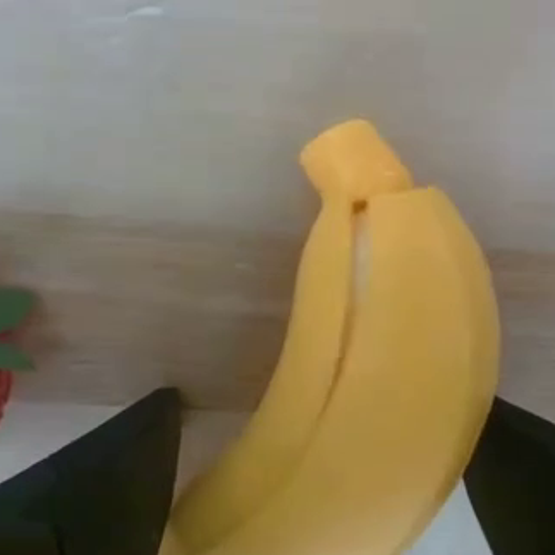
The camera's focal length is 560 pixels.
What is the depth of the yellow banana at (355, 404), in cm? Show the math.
True size: about 3.1 cm
Opposite edges: (273, 375), (474, 447)
Apparent size = sqrt((474 - 273)^2 + (447 - 375)^2) = 214 px
Distance from the camera = focal length * true size / apparent size = 560 * 3.1 / 214 = 8.1 cm
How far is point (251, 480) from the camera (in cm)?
8.5
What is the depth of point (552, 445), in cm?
7.8
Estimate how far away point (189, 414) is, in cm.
11.3
